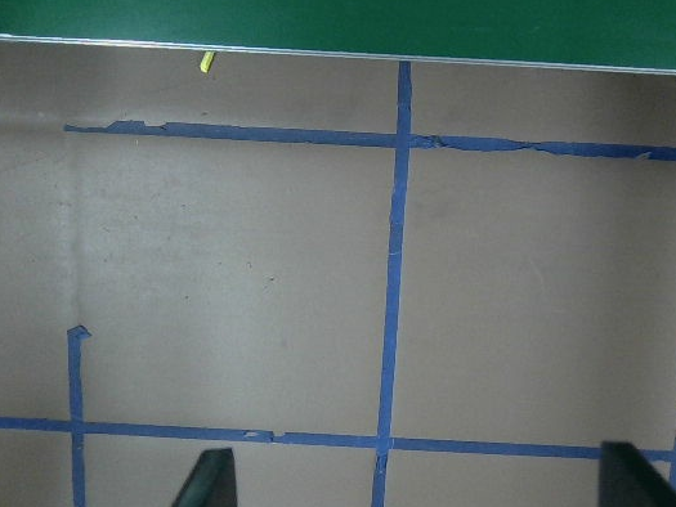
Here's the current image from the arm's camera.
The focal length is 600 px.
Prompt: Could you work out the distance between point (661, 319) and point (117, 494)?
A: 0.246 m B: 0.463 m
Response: B

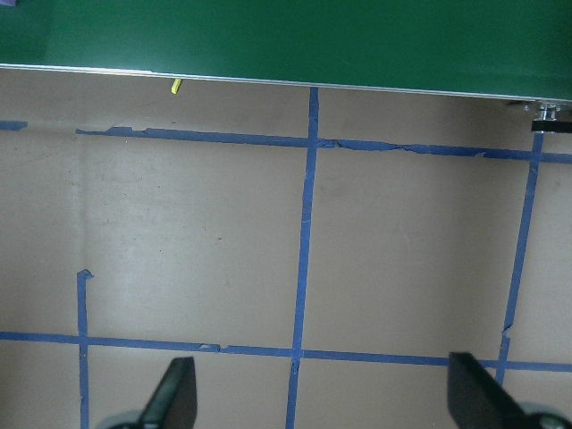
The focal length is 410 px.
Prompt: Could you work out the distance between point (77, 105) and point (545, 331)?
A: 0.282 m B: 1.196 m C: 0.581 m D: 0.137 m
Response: C

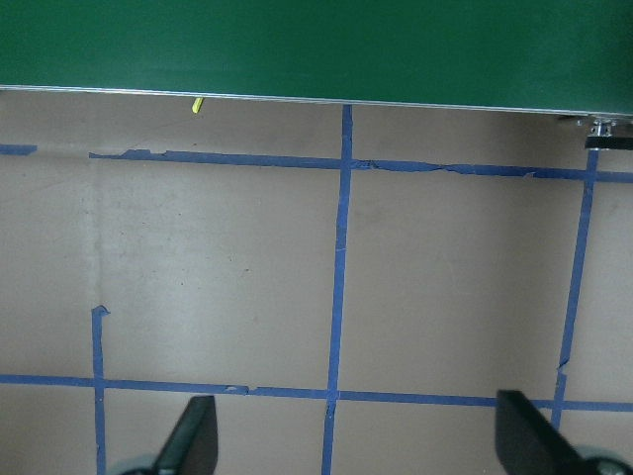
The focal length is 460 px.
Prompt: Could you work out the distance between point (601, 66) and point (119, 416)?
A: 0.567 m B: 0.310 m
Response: A

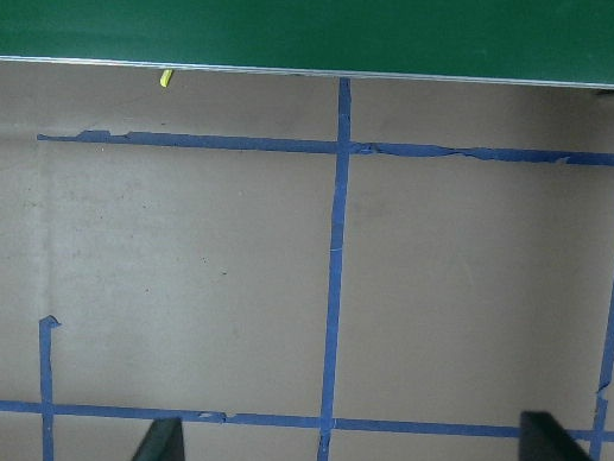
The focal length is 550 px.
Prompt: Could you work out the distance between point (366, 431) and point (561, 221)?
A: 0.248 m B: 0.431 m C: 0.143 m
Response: A

